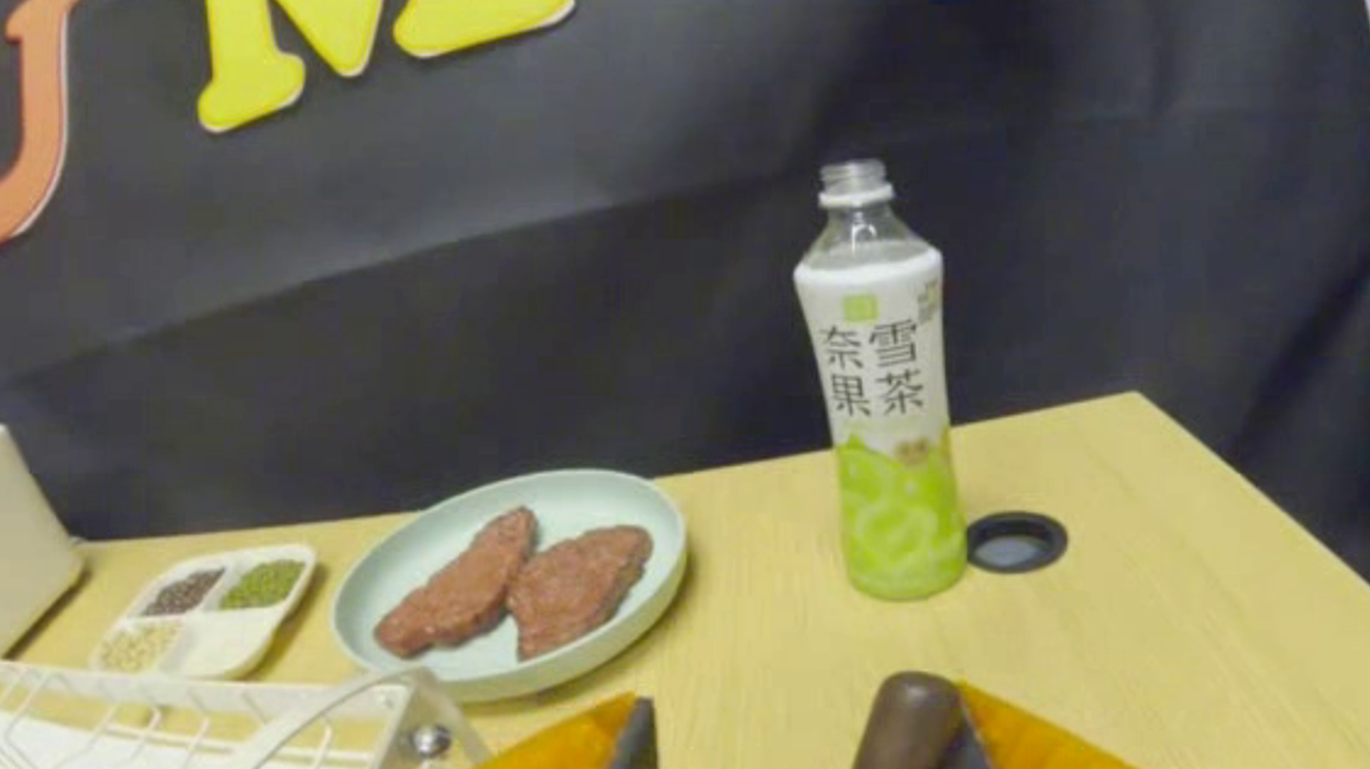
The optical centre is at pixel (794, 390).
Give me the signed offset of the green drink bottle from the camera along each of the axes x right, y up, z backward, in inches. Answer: (1.3, 0.1, -12.1)
